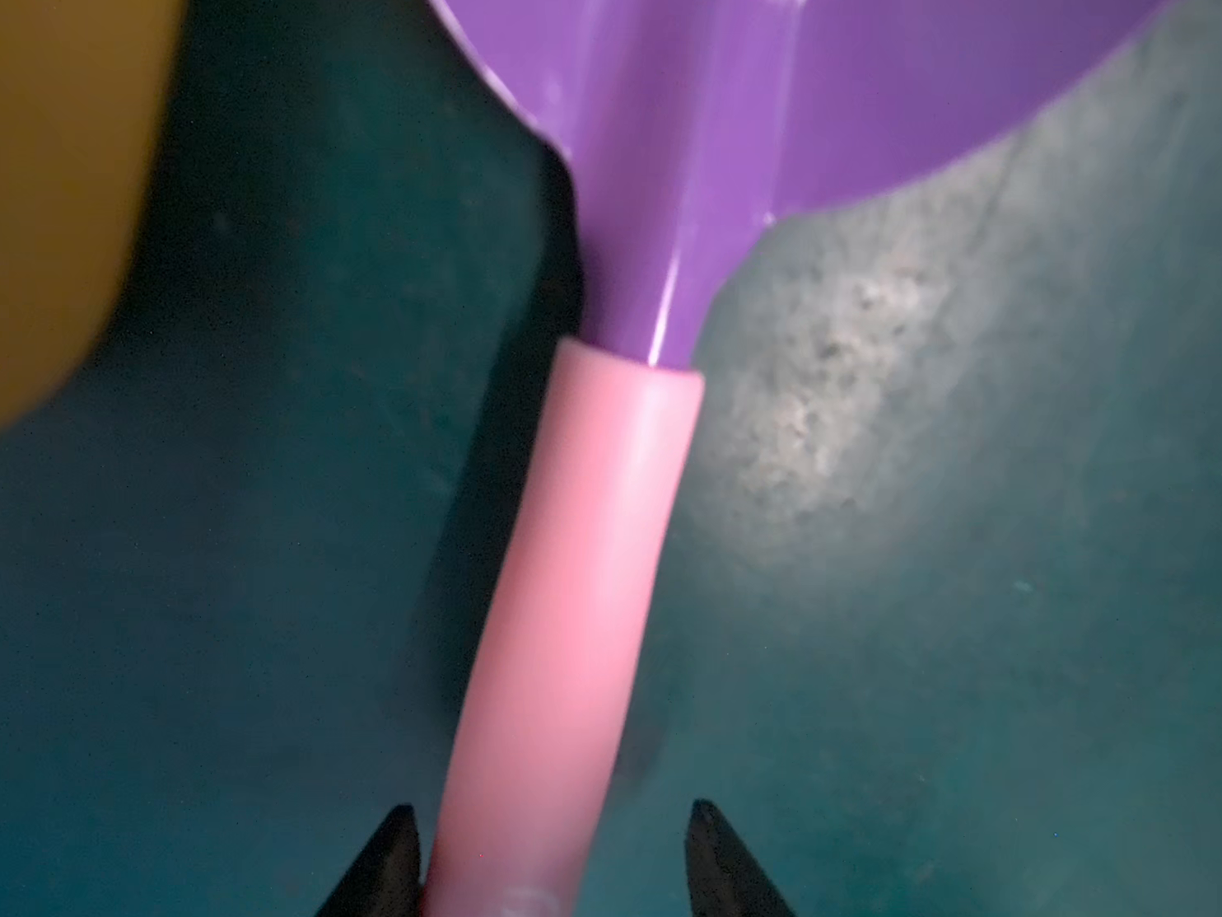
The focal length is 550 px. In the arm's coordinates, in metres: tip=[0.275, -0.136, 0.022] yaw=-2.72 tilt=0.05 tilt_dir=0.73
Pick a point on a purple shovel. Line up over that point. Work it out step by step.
Purple shovel: at (834, 63)
Spot straight below the gripper: (558, 734)
Gap right in the image ≈ 0.027 m
Gap up in the image ≈ 0.097 m
Image right, in the arm's axes = (cos(yaw), sin(yaw)) = (cos(-2.72), sin(-2.72)) = (-0.912, -0.409)
Image up, in the arm's axes = (-sin(yaw), cos(yaw)) = (0.409, -0.912)
Move = gap right × image right + gap up × image up = 0.027 × (-0.912, -0.409) + 0.097 × (0.409, -0.912) = (0.015, -0.100) m
New position = tip + move = (0.275, -0.136) + (0.015, -0.100) = (0.290, -0.236) m
Length of the move = √(0.015² + (-0.100)²) = 0.101 m
Already lined up (within 0.02 m)? 0.101 ≥ 0.02, so no
